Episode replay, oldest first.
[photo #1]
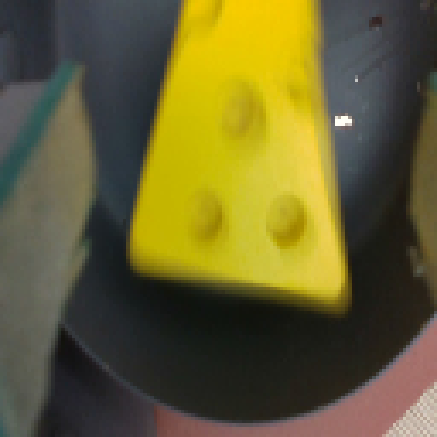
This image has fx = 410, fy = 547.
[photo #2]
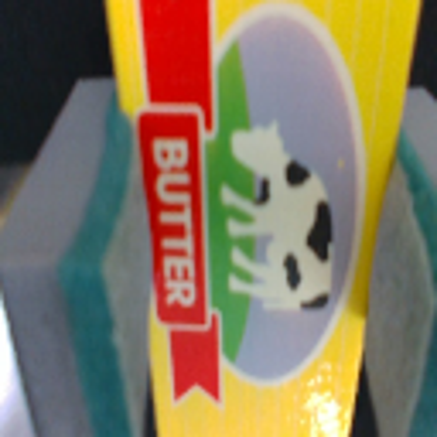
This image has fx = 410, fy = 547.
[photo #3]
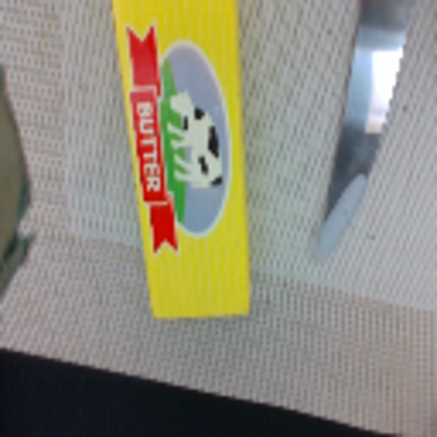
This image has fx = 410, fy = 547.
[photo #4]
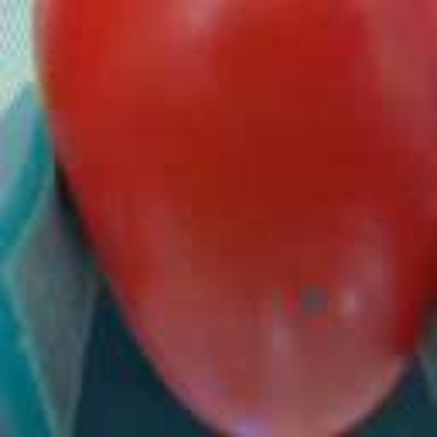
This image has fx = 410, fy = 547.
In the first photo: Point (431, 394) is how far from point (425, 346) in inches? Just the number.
1.1
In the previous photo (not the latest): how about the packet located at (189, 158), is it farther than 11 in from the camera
No.
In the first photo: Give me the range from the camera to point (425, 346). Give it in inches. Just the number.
9.9
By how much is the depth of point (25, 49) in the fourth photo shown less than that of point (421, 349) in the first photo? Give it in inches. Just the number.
4.7
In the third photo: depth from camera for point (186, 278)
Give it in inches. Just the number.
6.2
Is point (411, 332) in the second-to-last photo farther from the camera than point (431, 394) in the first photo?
No.
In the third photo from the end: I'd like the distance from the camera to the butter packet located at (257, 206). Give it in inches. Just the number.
2.8
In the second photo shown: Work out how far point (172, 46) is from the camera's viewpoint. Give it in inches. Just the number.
2.4
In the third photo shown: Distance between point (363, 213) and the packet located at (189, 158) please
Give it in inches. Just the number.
3.0
